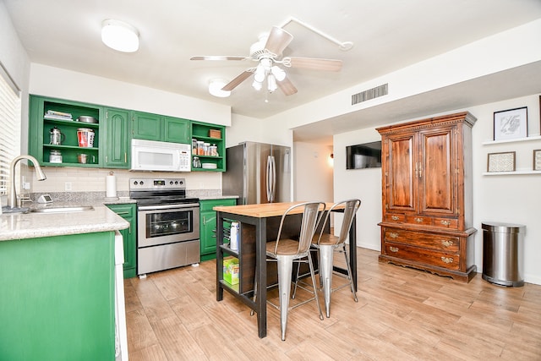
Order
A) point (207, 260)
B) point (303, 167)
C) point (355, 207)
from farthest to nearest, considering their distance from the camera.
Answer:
point (303, 167), point (207, 260), point (355, 207)

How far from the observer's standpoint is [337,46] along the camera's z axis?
2.49m

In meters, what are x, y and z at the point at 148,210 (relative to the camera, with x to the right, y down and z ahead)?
(-1.58, 0.38, 3.16)

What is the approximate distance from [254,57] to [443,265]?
3254 mm

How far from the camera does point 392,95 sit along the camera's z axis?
3064mm

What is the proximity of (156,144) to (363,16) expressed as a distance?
9.93ft

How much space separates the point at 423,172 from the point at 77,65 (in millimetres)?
4553

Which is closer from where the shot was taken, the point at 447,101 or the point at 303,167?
the point at 447,101

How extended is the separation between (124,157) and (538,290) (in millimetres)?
5216

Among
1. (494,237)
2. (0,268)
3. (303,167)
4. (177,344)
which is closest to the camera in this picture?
(0,268)

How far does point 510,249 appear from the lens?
2771 millimetres

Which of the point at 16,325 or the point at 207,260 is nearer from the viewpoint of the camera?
the point at 16,325

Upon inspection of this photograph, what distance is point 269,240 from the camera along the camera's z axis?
8.09ft

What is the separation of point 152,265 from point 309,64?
3.01 metres

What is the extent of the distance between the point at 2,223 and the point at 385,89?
3640 millimetres

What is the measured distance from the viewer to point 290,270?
1.91 m

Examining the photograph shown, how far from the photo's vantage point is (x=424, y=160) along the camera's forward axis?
3.25m

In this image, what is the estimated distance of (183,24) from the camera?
2.20m

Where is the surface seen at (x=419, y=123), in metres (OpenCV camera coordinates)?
(1.98, -0.76, 3.25)

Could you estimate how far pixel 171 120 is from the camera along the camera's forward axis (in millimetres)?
3777

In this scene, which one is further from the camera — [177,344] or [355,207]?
[355,207]

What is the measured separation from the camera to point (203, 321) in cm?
208

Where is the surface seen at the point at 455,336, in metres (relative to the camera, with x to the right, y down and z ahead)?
(1.39, 1.18, 1.84)
